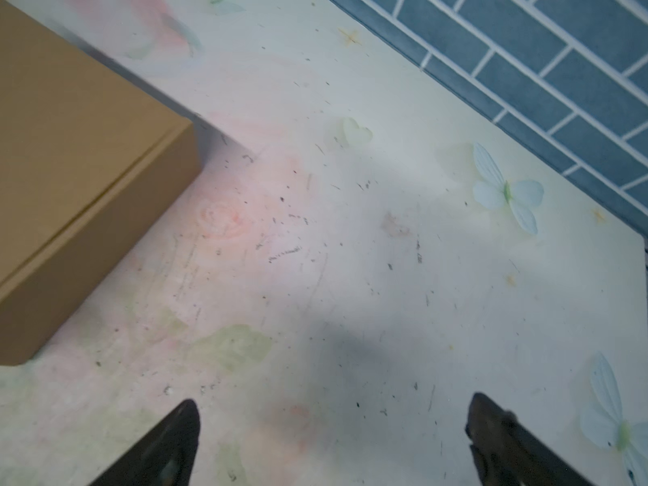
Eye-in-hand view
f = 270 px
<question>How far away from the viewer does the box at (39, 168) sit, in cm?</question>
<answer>14 cm.</answer>
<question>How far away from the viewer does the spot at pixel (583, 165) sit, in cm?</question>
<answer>36 cm.</answer>
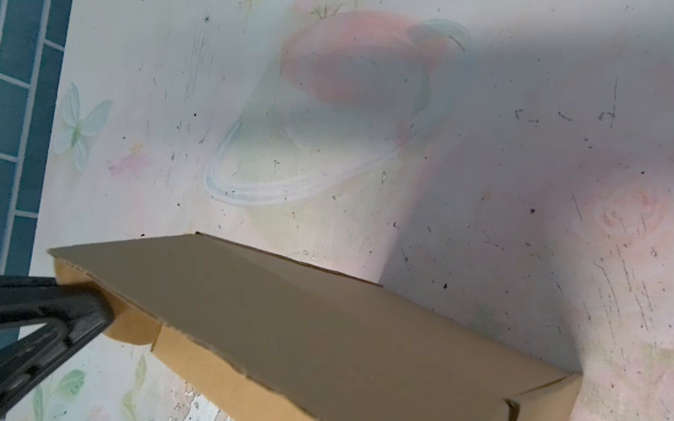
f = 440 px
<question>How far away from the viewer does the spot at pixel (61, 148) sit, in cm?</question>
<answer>64 cm.</answer>
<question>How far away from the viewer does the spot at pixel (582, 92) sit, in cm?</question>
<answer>26 cm.</answer>
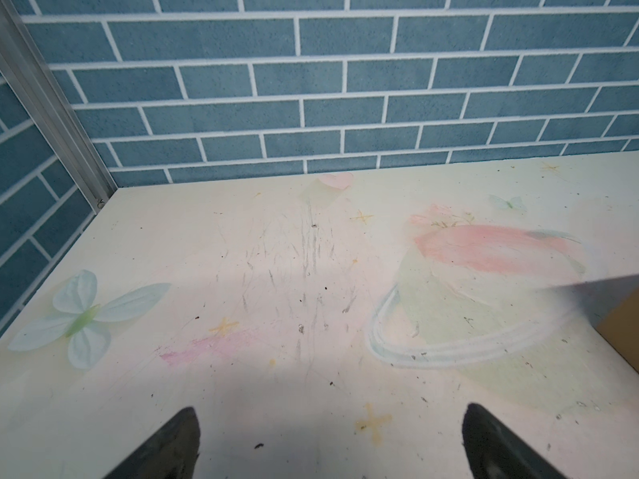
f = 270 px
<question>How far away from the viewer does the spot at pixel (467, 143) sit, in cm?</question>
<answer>45 cm.</answer>
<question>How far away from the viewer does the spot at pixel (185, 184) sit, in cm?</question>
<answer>41 cm.</answer>
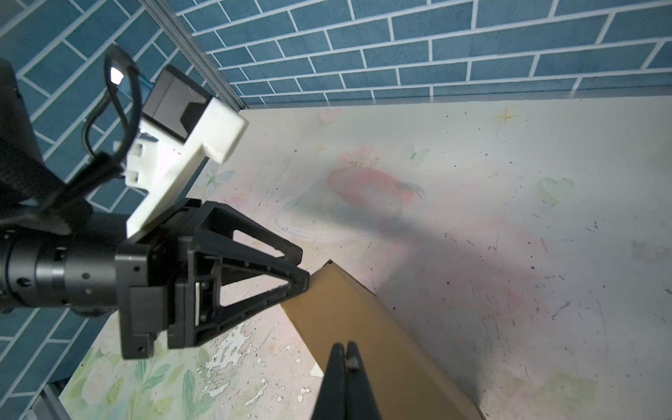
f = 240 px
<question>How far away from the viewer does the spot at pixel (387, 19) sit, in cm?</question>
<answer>39 cm.</answer>
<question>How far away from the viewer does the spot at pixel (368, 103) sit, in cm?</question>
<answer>52 cm.</answer>
